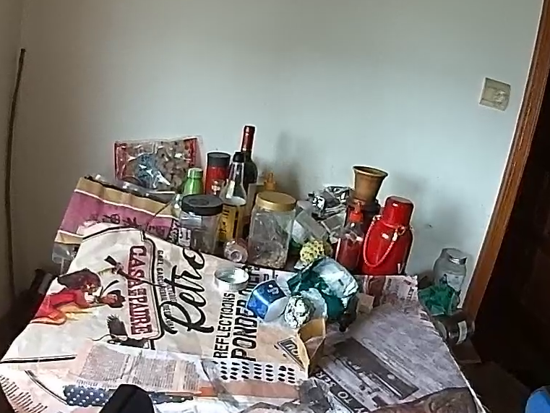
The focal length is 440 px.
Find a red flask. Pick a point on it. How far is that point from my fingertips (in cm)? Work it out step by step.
Where the fingertips would meet: pixel (335, 378), depth ≈ 13.1 cm
Red flask: pixel (387, 236), depth ≈ 95.5 cm
Ahead = object depth - fingertip depth = 95.5 - 13.1 = 82.4 cm
Right of the fingertips ≈ 11.1 cm
Down from the fingertips ≈ -9.1 cm
Total distance = sqrt(ahead^2 + right^2 + down^2) = sqrt(82.4^2 + 11.1^2 + (-9.1)^2) = 83.6 cm
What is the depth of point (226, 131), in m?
1.13
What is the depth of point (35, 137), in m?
1.02
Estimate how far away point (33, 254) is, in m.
1.17
